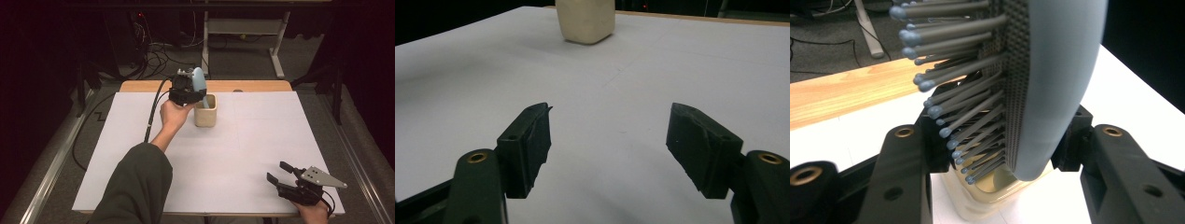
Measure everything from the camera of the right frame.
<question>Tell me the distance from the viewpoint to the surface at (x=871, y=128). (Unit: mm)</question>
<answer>Around 257mm.</answer>
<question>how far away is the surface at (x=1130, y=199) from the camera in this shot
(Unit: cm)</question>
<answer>About 5.1cm from the camera.</answer>
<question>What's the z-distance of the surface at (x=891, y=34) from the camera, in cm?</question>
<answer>Around 136.4cm.</answer>
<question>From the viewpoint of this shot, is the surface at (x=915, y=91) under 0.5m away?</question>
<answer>Yes.</answer>
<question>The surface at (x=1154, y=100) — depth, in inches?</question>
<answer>About 15.1in.</answer>
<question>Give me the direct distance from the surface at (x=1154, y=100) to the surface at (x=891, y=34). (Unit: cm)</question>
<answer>Approximately 147.0cm.</answer>
